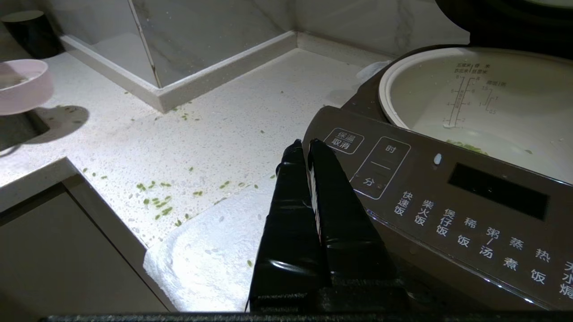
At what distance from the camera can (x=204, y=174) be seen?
444 millimetres

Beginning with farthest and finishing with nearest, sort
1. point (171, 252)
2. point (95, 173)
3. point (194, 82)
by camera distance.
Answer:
1. point (194, 82)
2. point (95, 173)
3. point (171, 252)

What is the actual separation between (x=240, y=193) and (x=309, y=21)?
53.6cm

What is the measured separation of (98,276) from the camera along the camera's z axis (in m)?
0.672

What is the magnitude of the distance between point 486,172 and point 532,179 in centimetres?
2.1

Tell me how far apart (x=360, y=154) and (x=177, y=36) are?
1.622 ft

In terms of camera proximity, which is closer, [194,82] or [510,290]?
[510,290]

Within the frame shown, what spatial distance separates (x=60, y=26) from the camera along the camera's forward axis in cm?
74.7

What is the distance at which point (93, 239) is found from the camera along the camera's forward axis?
24.16 inches

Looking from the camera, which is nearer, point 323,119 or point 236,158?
point 323,119

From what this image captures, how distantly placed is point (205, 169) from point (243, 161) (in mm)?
59

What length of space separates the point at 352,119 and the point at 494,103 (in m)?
0.278

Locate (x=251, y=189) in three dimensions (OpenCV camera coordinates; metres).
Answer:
(-0.051, 0.034, 0.411)

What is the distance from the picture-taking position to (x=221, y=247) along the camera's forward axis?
346 mm

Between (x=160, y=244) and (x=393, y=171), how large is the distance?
29.9 cm

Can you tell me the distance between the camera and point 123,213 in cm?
39.5

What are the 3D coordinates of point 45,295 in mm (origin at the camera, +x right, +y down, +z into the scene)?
(-496, 265, 596)

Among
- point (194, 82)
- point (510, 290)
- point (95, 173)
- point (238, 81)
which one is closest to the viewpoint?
point (510, 290)

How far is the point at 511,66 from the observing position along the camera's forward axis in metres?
0.332

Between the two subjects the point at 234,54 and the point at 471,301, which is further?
the point at 234,54

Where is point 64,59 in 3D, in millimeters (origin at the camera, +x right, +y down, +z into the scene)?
(-588, -279, 757)

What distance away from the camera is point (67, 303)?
64.3 cm

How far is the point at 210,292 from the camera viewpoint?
311mm
